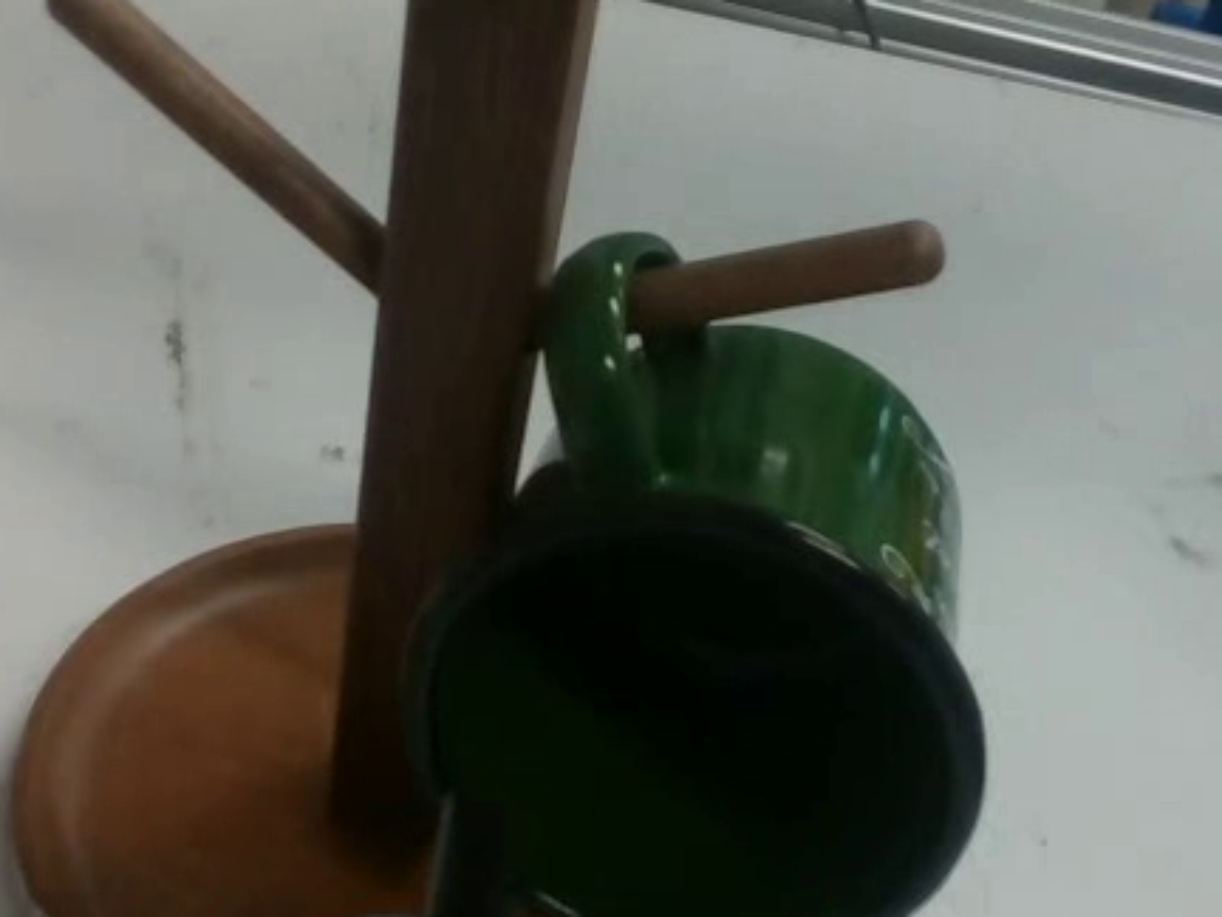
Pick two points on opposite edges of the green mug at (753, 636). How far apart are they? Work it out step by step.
True size ≈ 7.6 cm
Endpoints: (502, 537), (980, 727)
Apparent size = sqrt((980 - 502)^2 + (727 - 537)^2) = 514 px
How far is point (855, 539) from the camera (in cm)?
25.3
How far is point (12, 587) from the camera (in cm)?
40.2
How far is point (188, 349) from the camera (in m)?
0.478
